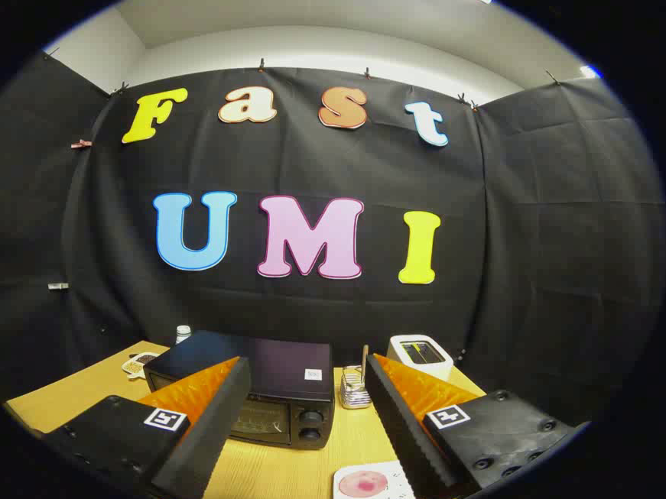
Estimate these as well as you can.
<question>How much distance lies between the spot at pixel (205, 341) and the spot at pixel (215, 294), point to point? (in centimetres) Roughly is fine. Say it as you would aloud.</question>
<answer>Thirty-eight centimetres</answer>
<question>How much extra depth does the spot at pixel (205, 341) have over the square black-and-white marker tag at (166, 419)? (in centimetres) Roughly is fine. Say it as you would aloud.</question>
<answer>Forty-two centimetres</answer>
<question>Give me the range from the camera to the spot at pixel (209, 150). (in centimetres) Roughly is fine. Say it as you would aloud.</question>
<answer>Eighty-two centimetres</answer>
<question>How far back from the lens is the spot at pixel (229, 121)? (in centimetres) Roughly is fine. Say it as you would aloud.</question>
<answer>Eighty-three centimetres</answer>
